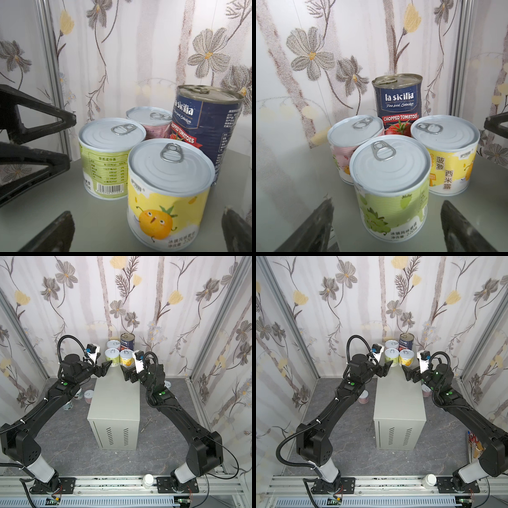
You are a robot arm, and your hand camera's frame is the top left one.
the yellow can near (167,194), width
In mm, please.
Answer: Approximately 63 mm.
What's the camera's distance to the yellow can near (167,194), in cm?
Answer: Close to 10.6 cm.
